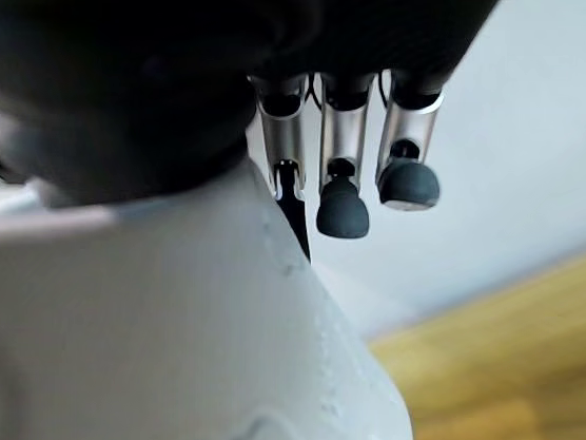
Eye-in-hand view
| sensor-to-pixel 287,421 distance | 7cm. |
| pixel 301,434 or pixel 371,420 farther away | Pixel 371,420. |
| distance from camera to pixel 186,299 | 6cm. |
| pixel 43,174 z-depth | 6cm. |
